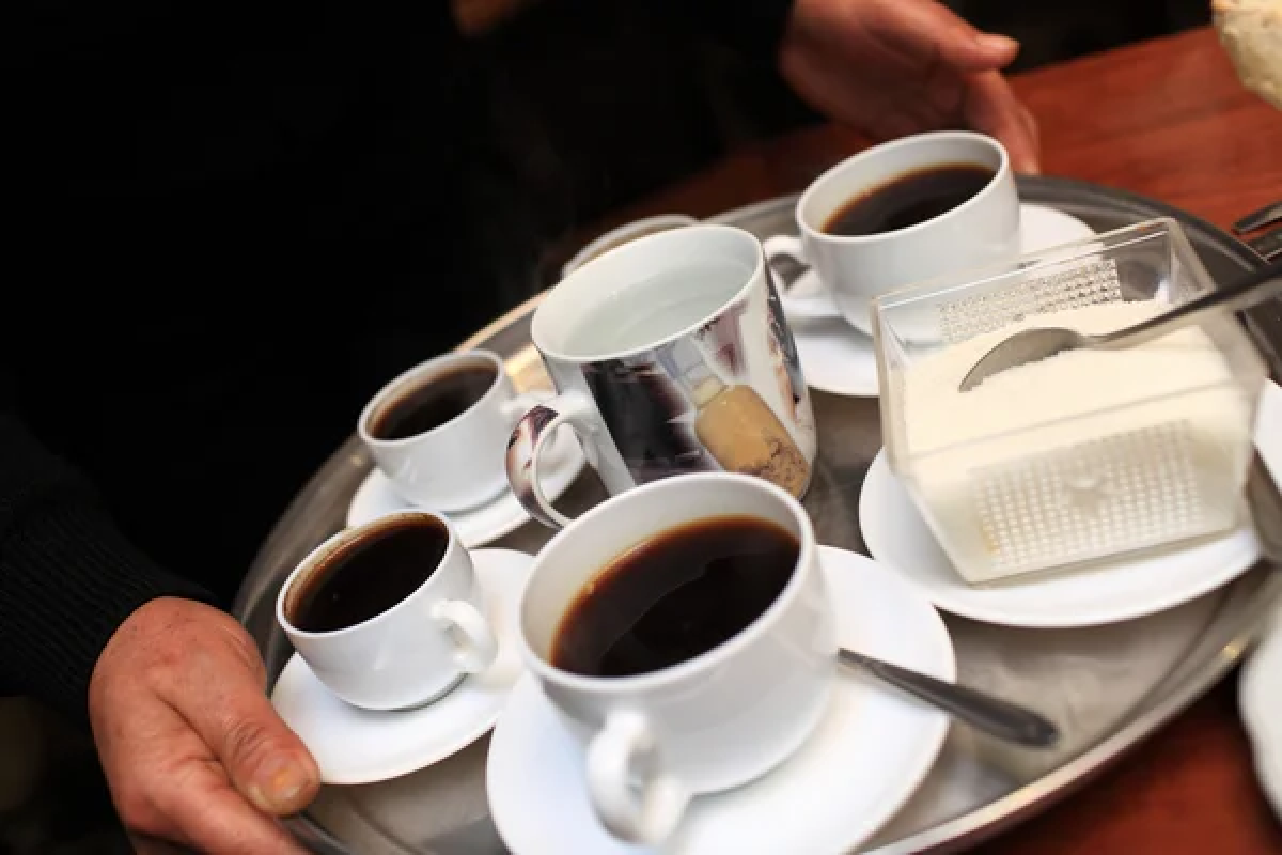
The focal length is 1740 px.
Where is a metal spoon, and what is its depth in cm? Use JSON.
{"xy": [964, 702], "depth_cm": 54.6}
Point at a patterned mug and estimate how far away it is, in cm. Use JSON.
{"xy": [669, 368], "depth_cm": 64.8}
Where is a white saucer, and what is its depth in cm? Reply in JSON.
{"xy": [1052, 591], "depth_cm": 58.7}
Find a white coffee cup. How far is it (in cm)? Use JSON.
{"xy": [699, 691], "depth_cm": 53.2}
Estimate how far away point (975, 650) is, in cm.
60.0
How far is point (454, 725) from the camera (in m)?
0.657
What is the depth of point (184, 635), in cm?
72.5
